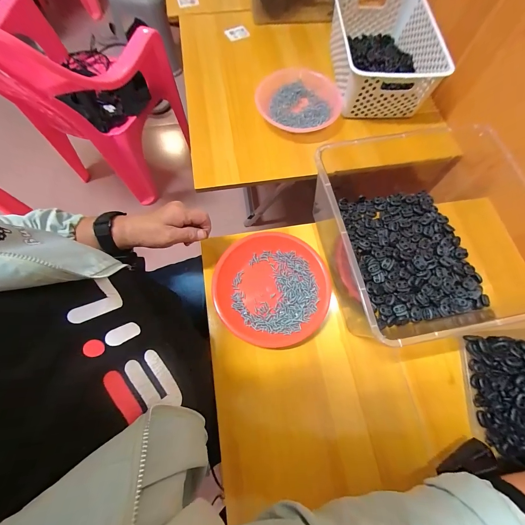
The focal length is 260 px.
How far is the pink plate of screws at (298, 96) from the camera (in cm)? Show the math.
Endpoints: (254, 101), (342, 101)
True size ≈ 20.1 cm
Apparent size = 342 - 254 = 88 px
Depth = focal length * true size / apparent size = 260 * 20.1 / 88 = 59.4 cm
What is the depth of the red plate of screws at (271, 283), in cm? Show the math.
Endpoints: (211, 290), (331, 290)
True size ≈ 20.8 cm
Apparent size = 331 - 211 = 120 px
Depth = focal length * true size / apparent size = 260 * 20.8 / 120 = 45.1 cm
